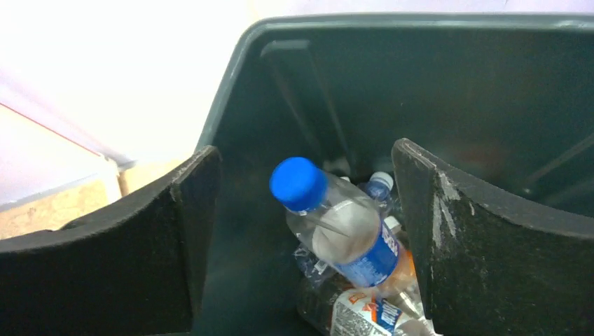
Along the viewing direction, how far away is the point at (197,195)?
Approximately 4.6 inches.
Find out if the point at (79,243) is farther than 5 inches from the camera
nope
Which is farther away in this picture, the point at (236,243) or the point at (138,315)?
The point at (236,243) sits farther back.
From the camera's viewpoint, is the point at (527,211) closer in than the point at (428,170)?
yep
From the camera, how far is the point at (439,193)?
It's about 3.7 inches away.
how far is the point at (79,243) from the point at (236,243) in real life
Estimated: 7.7 inches.
